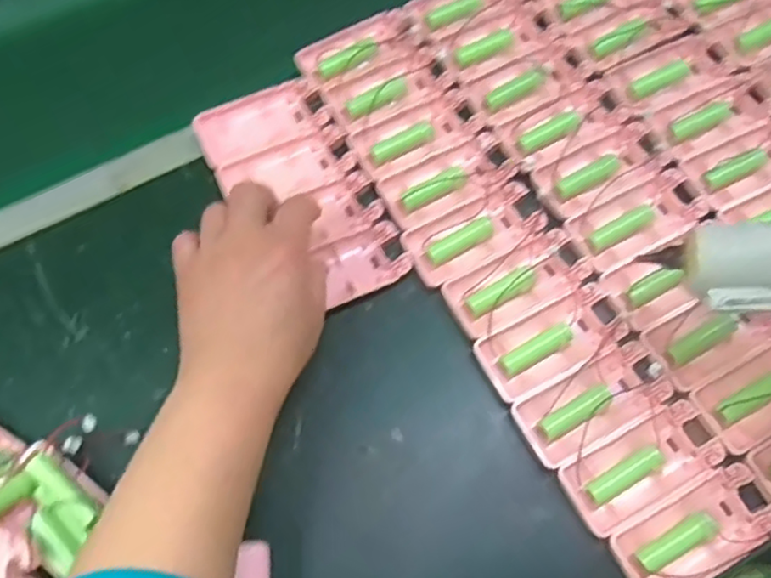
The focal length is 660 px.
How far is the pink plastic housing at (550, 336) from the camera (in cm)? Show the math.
Endpoints: (477, 360), (602, 297)
Real size ≈ 9.0 cm
Apparent size = sqrt((602 - 477)^2 + (360 - 297)^2) = 140 px
Depth = focal length * real size / apparent size = 660 * 9.0 / 140 = 42.4 cm
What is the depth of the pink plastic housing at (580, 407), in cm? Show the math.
Endpoints: (534, 453), (667, 378)
Real size ≈ 9.3 cm
Apparent size = sqrt((667 - 534)^2 + (453 - 378)^2) = 153 px
Depth = focal length * real size / apparent size = 660 * 9.3 / 153 = 40.1 cm
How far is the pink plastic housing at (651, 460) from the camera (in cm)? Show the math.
Endpoints: (584, 523), (716, 437)
Real size ≈ 9.4 cm
Apparent size = sqrt((716 - 584)^2 + (523 - 437)^2) = 158 px
Depth = focal length * real size / apparent size = 660 * 9.4 / 158 = 39.3 cm
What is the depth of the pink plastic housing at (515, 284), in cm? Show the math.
Endpoints: (461, 328), (587, 262)
Real size ≈ 9.4 cm
Apparent size = sqrt((587 - 461)^2 + (328 - 262)^2) = 142 px
Depth = focal length * real size / apparent size = 660 * 9.4 / 142 = 43.7 cm
